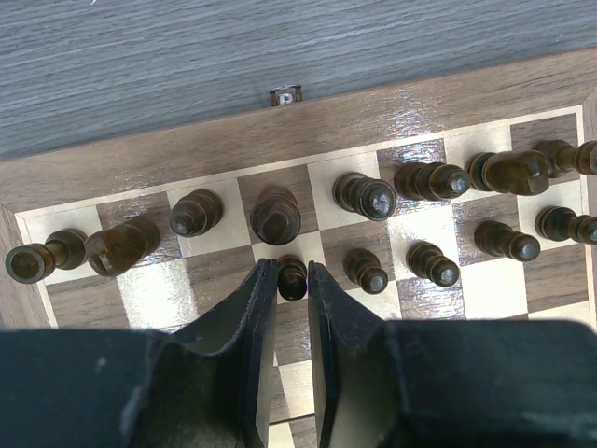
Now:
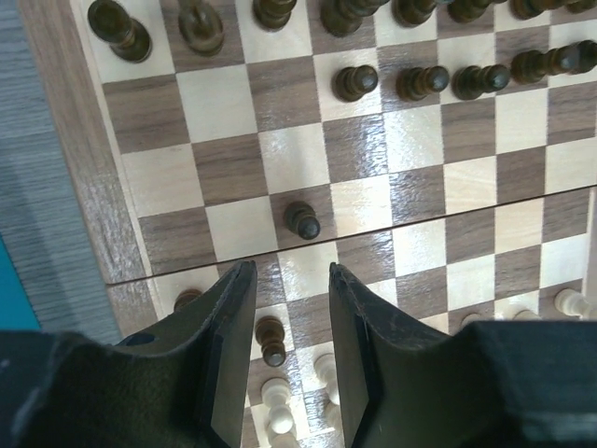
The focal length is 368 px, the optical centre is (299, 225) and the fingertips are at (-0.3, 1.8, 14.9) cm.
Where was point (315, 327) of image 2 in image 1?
out of view
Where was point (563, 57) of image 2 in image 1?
[520, 248]
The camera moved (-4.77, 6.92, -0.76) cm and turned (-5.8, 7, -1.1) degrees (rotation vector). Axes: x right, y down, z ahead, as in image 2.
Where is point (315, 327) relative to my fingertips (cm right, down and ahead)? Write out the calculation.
Same point in image 1: out of view, so can't triangulate
Depth by eye ≈ 19.9 cm
Right of the camera = (x - centre x) · depth / focal length = (315 - 299) · 19.9 / 368 = 0.9 cm
Down from the camera = (y - centre y) · depth / focal length = (327 - 225) · 19.9 / 368 = 5.5 cm
From the fingertips = (right, down, depth) - fingertips = (0.9, 5.5, 19.9) - (-0.3, 1.8, 14.9) = (1.2, 3.7, 5.0) cm
If I closed now, would that point be between the fingertips? no
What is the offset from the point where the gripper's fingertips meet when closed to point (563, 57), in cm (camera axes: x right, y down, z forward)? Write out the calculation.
Same point in image 1: (520, 248)
Lens distortion: small
With the camera's turn undone = (520, 248) rotated by (5.8, -7, 1.1) degrees = (462, 214)
Disparity in y = 214 - 57 = 157 px
Pixels from centre = 214 - 225 = -11 px
Depth = (focal length · move down - pixels from centre · move ahead) / disparity = (368 · 6.92 - (-11) · (-0.76)) / 157 = (2546.56 - 8.36) / 157 = 2538.2 / 157 = 16.2 cm
Right of the camera ≈ 11.8 cm
Down from the camera ≈ -7.5 cm
From the fingertips = (right, down, depth) - fingertips = (11.8, -7.5, 16.2) - (-0.3, 1.8, 14.9) = (12.1, -9.3, 1.3) cm
If I closed now, would that point be between the fingertips? no
